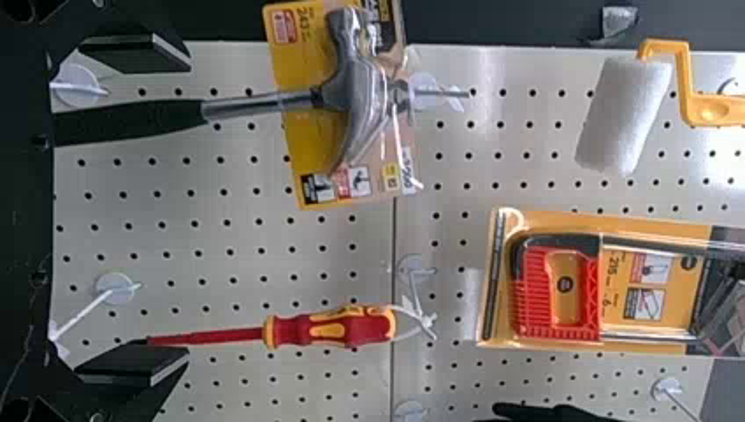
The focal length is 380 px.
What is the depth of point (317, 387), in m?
0.412
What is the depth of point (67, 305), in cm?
35.6
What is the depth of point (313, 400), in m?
0.415
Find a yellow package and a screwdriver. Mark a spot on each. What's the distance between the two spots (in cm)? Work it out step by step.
Yellow package: pixel (332, 185), depth ≈ 27.3 cm
Screwdriver: pixel (355, 326), depth ≈ 28.5 cm
Offset in the image plane ≈ 10.6 cm
Depth offset = 28.5 - 27.3 = 1.2 cm
Straight-line distance = √(offset in the image plane² + depth offset²) = √(10.6² + 1.2²) = 10.7 cm
